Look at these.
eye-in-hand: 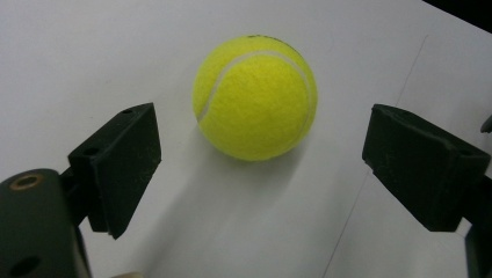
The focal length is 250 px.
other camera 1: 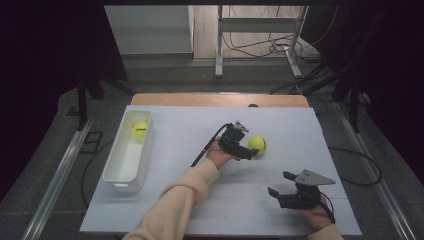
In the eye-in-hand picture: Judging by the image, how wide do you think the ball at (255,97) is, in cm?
It measures about 6.2 centimetres.

